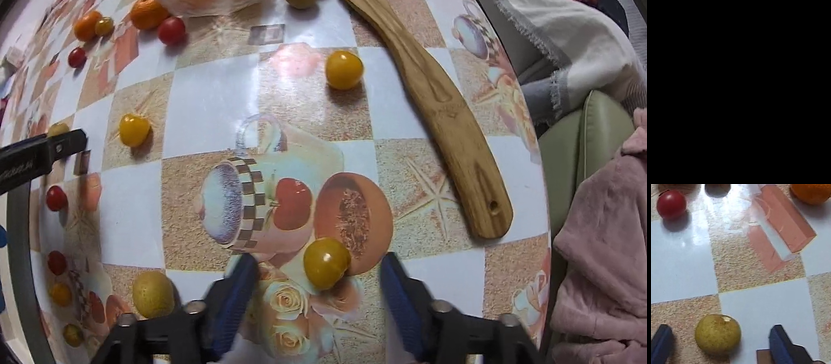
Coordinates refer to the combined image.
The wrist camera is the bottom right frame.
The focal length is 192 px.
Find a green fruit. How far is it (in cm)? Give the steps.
Pixel: (717, 334)
Edges: (694, 335), (741, 335)
Size in pixels = 741 - 694 = 47 px
Actual size ~ 2.7 cm
Depth = focal length * actual size / size in pixels = 192 * 2.7 / 47 = 11.0 cm
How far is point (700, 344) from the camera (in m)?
0.107
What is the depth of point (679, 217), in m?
0.143
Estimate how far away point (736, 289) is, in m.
0.130
